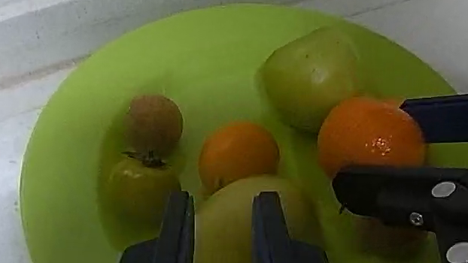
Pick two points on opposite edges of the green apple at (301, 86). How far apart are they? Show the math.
Actual size ≈ 4.6 cm
Edges: (276, 111), (349, 41)
Apparent size = sqrt((349 - 276)^2 + (111 - 41)^2) = 101 px
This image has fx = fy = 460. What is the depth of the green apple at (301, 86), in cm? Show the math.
Distance from the camera = focal length * actual size / apparent size = 460 * 4.6 / 101 = 21.0 cm
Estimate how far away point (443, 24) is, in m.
0.307
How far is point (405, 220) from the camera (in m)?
0.125
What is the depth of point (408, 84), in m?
0.236
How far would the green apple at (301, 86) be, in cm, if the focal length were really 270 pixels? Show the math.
Distance from the camera = focal length * actual size / apparent size = 270 * 4.6 / 101 = 12.3 cm
